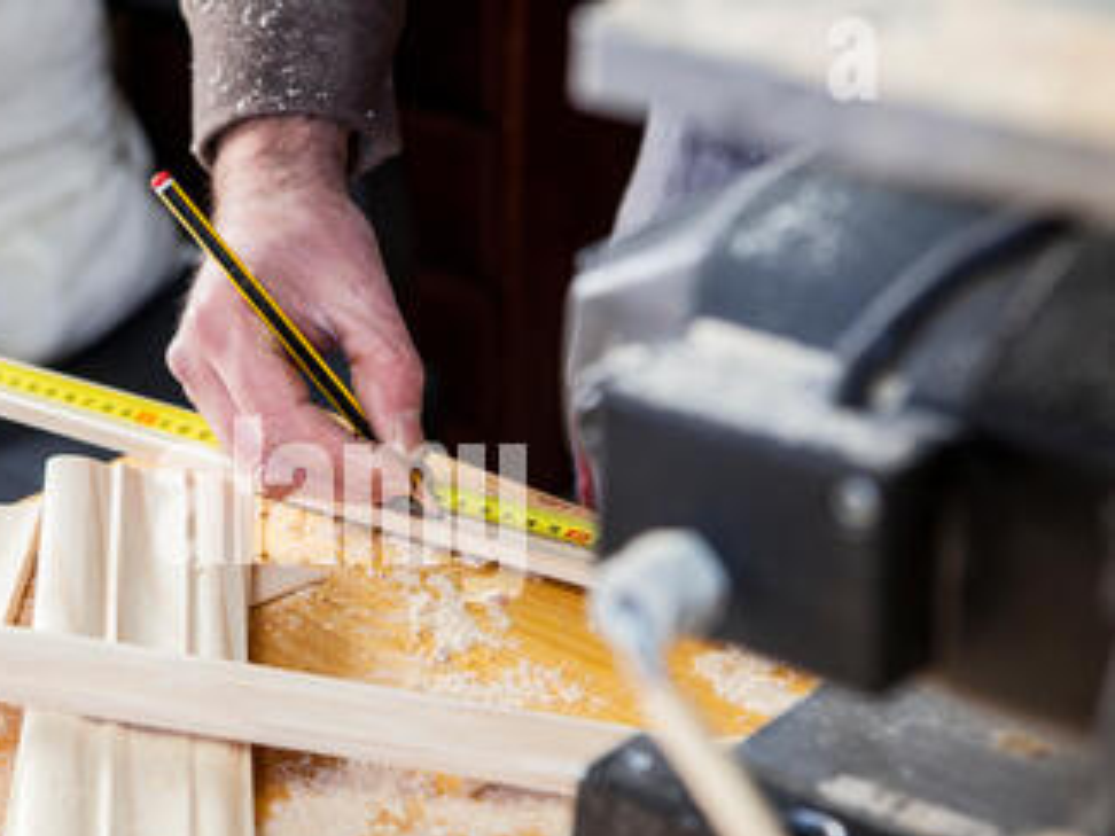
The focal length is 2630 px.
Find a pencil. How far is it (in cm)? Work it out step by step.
Location: (263, 304)
Opposite edges: (156, 177), (376, 442)
Size in pixels = √((376 − 156)² + (442 − 177)²) = 344 px
Actual size ≈ 14.3 cm
Distance from the camera = focal length × actual size / size in pixels = 2630 × 14.3 / 344 = 109.3 cm
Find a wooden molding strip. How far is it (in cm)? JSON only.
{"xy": [153, 686], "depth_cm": 93.2}
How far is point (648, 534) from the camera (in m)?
0.746
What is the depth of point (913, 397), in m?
0.709
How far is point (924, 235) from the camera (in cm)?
73.2
